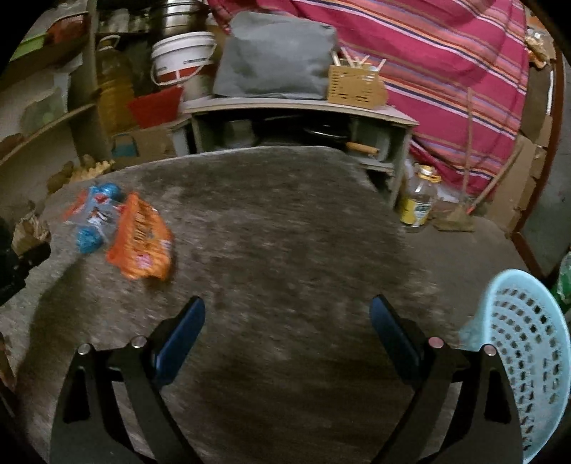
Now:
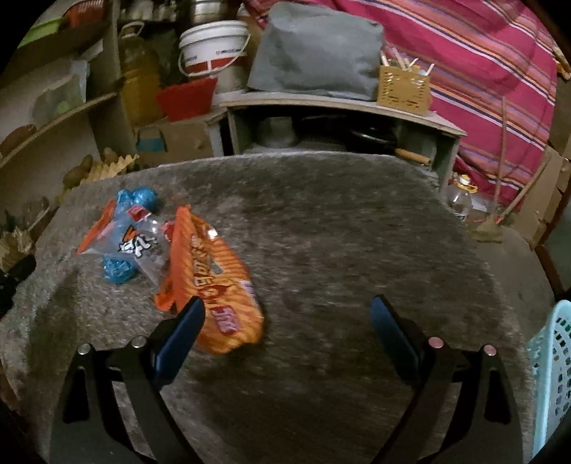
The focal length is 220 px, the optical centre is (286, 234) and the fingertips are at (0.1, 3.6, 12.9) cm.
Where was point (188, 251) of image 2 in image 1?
[132, 222]
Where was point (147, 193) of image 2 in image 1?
[111, 188]
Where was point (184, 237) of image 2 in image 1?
[130, 213]
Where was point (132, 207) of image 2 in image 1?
[97, 195]
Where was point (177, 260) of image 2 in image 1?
[123, 228]
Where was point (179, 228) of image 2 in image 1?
[128, 207]
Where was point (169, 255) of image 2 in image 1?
[119, 224]
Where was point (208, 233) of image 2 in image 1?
[150, 213]
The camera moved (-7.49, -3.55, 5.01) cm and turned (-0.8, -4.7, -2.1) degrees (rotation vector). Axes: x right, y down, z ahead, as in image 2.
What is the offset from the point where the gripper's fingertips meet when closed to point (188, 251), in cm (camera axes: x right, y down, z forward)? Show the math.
In image 1: (132, 222)
Lens distortion: too large to triangulate
Estimated depth ≈ 16.5 cm
Right of the camera ≈ -7.9 cm
Down from the camera ≈ 1.3 cm
From the fingertips = (right, down, depth) - fingertips = (-7.9, 1.3, 16.5) - (0.1, 3.6, 12.9) = (-8.0, -2.3, 3.6) cm
Between the fingers? no
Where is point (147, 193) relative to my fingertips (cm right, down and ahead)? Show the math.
In image 1: (111, 188)
Lens distortion: too large to triangulate
Estimated depth ≈ 22.7 cm
Right of the camera ≈ -17.1 cm
Down from the camera ≈ -5.0 cm
From the fingertips = (right, down, depth) - fingertips = (-17.1, -5.0, 22.7) - (0.1, 3.6, 12.9) = (-17.2, -8.6, 9.8) cm
Between the fingers? no
